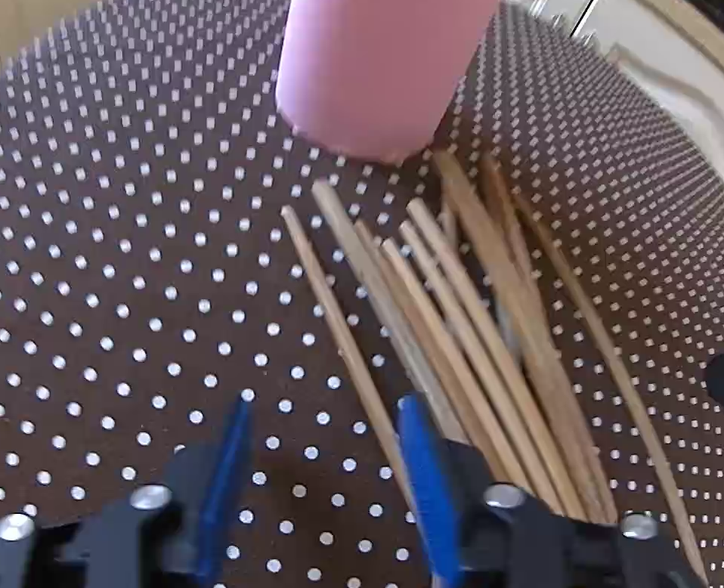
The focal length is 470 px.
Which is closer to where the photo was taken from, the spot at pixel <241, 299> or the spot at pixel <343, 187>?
Looking at the spot at pixel <241, 299> and the spot at pixel <343, 187>, what sits nearer the lens is the spot at pixel <241, 299>.
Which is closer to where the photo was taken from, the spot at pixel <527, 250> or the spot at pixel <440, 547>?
Looking at the spot at pixel <527, 250> and the spot at pixel <440, 547>, what sits nearer the lens is the spot at pixel <440, 547>.
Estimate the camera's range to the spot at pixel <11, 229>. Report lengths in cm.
The range from the camera to the spot at pixel <11, 229> is 13.4 centimetres.
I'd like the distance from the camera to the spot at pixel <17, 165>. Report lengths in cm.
From the viewpoint of this photo, the spot at pixel <17, 165> is 14.6 centimetres away.
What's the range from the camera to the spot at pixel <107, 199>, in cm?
Relative to the camera, the spot at pixel <107, 199> sits at a depth of 15.2 centimetres.
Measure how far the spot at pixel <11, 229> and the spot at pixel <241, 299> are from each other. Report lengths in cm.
The vector from the spot at pixel <11, 229> to the spot at pixel <241, 299> has a length of 9.3 centimetres.
